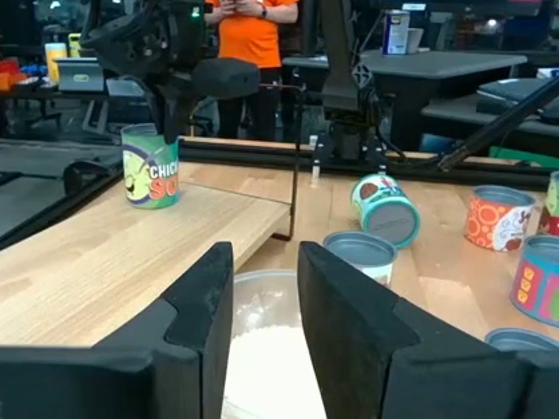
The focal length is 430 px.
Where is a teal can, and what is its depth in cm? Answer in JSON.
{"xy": [389, 218], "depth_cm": 48.2}
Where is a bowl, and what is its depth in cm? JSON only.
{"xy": [268, 317], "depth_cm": 36.1}
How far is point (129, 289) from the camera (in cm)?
34.3
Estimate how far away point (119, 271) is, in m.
0.37
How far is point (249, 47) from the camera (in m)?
2.28
